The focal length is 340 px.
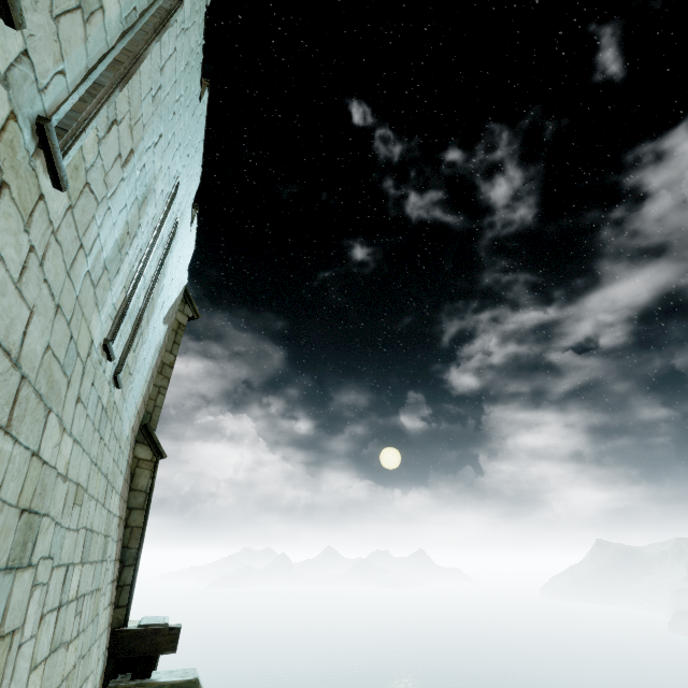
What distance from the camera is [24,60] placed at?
189cm

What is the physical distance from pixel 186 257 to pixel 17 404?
8161mm

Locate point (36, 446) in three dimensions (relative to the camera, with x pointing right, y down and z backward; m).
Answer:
(-2.23, 0.74, -2.49)

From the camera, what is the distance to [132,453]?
7.97m

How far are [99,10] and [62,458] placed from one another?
360cm

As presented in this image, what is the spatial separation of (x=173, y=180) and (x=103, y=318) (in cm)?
312

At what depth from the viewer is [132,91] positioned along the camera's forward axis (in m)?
3.41

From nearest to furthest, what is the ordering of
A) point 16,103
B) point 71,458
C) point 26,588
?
point 16,103 → point 26,588 → point 71,458

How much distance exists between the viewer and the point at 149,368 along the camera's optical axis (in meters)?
7.88

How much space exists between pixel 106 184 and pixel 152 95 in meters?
1.48

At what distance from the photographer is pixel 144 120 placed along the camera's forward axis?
391cm

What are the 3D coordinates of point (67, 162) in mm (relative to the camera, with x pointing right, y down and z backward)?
(-2021, -1323, -2512)

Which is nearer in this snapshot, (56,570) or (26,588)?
(26,588)

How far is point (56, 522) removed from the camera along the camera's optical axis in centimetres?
307

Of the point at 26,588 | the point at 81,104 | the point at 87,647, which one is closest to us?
the point at 26,588

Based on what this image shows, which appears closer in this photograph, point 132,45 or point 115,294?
point 132,45

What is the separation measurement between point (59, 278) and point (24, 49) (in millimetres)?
1458

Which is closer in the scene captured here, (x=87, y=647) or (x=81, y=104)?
(x=81, y=104)

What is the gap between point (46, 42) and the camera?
204cm

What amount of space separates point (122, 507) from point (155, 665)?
4300mm

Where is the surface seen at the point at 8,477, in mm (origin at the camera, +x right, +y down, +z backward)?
(-2054, 818, -2104)

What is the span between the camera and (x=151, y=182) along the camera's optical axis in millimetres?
4688

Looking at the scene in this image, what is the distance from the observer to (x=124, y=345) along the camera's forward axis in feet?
17.3
